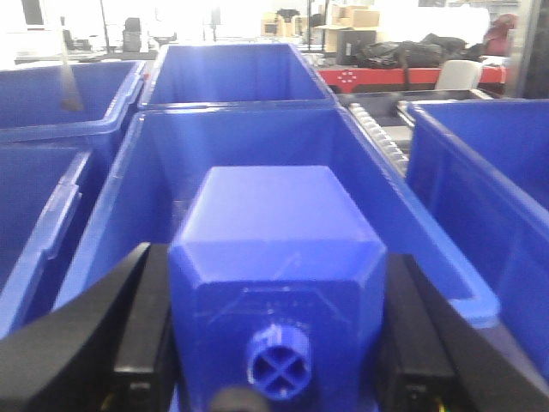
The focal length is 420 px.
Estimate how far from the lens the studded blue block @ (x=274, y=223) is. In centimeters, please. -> The z-distance from the camera to the studded blue block @ (x=274, y=223) is 8.9 cm.
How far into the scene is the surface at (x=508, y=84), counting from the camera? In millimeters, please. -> The surface at (x=508, y=84) sits 1108 mm from the camera.
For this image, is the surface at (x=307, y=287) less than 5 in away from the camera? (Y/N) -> Y.
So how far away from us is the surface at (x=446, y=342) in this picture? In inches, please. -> In this image, the depth of the surface at (x=446, y=342) is roughly 3.1 in.
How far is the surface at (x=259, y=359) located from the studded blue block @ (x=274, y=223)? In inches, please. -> Going straight from the surface at (x=259, y=359) to the studded blue block @ (x=274, y=223) covers 1.0 in.
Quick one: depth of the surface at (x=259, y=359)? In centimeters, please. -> Relative to the camera, the surface at (x=259, y=359) sits at a depth of 7.8 cm.
